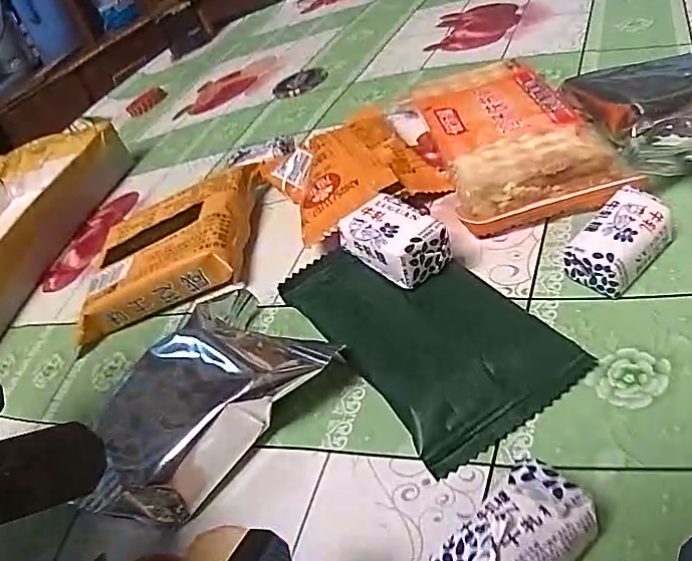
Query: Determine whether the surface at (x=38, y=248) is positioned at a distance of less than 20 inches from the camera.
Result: yes
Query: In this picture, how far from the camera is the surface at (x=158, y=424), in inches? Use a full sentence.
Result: The surface at (x=158, y=424) appears at a camera distance of 6.8 inches.
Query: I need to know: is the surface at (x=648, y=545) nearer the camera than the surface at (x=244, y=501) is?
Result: yes
